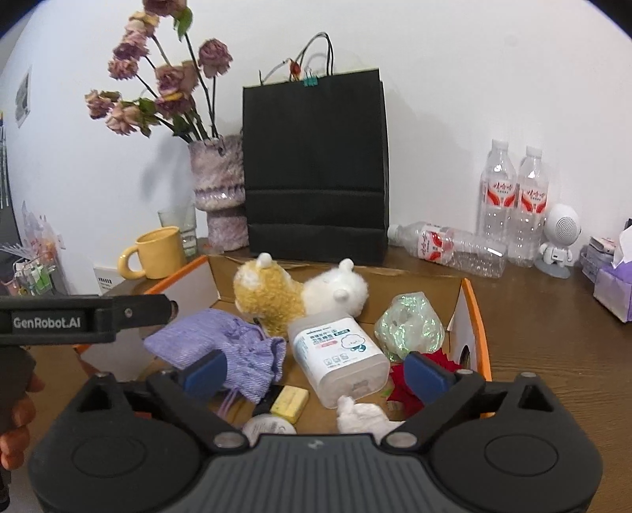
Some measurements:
How far is the surface at 371,82 to the surface at 473,146?

9.1 inches

How far is the surface at 370,401 to the surface at 157,223?

32.7 inches

How far is the surface at 557,360 to the surface at 130,271?

26.7 inches

